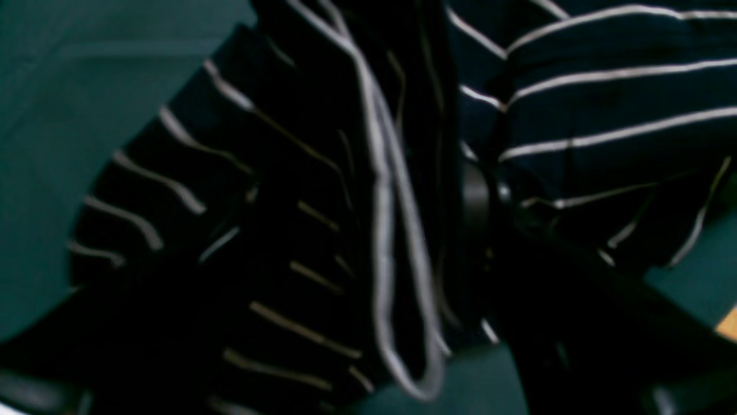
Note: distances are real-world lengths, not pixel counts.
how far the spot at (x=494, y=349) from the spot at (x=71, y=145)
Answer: Straight line: 0.295 metres.
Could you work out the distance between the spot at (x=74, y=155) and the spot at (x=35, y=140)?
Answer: My estimate is 0.032 metres.
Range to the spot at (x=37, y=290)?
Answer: 0.207 metres or so.
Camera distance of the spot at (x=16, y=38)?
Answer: I'd estimate 0.205 metres.
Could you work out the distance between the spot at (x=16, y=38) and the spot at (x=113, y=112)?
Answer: My estimate is 0.092 metres.
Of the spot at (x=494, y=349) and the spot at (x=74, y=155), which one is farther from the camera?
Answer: The spot at (x=74, y=155) is more distant.
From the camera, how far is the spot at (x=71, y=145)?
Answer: It's 0.203 metres away.
